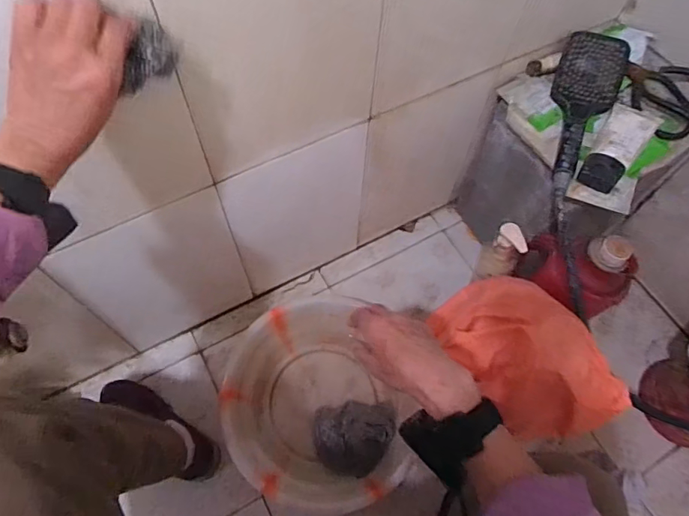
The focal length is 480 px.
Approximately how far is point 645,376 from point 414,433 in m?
0.658

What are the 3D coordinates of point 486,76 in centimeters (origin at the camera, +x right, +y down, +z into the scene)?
(22.5, -28.9, 77.2)

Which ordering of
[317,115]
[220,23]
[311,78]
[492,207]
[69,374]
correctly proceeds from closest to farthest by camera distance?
1. [220,23]
2. [311,78]
3. [317,115]
4. [69,374]
5. [492,207]

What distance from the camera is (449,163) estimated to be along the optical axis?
0.943 m

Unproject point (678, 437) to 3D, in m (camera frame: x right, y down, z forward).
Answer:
(0.587, 0.315, 0.870)

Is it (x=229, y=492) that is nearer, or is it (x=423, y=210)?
(x=229, y=492)

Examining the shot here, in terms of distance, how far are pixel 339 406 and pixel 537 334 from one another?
1.325 ft

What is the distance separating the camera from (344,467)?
825mm

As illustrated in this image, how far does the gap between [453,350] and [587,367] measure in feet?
0.562

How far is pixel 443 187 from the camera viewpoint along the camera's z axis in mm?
1016

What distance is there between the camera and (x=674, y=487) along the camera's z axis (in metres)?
0.846

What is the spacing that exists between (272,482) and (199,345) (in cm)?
30.4

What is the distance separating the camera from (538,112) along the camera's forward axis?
762 millimetres

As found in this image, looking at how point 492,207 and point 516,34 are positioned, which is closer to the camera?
point 516,34

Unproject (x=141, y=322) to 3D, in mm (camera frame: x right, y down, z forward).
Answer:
(-364, 116, 848)

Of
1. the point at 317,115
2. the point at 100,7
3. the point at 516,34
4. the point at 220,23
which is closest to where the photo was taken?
the point at 100,7

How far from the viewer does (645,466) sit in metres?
0.875

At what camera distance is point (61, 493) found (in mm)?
456

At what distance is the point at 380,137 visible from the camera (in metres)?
0.747

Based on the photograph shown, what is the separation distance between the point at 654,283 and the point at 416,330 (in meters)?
0.770

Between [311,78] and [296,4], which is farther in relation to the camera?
[311,78]

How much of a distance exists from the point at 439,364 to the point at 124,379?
0.663 m

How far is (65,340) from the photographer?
0.797 meters
